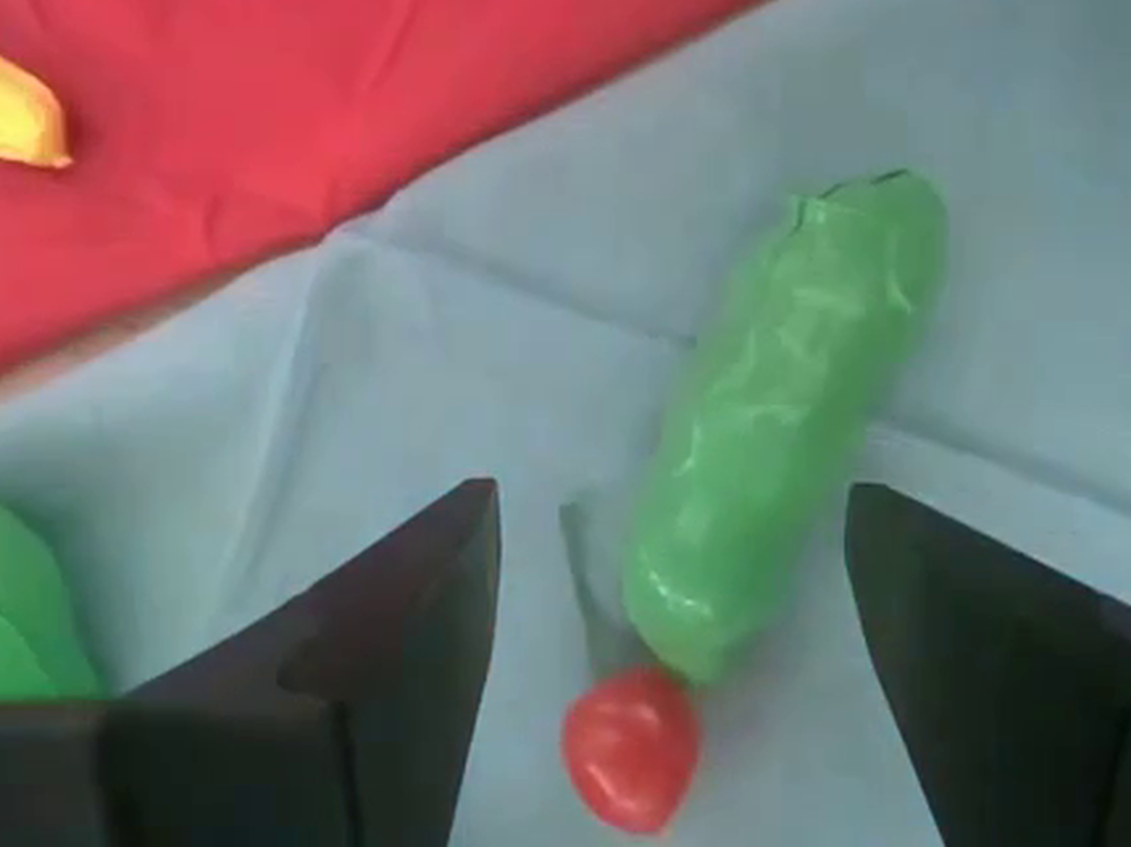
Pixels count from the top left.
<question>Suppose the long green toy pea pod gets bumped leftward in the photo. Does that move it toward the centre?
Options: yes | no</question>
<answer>yes</answer>
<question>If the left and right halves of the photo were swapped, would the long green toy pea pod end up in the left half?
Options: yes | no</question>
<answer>yes</answer>
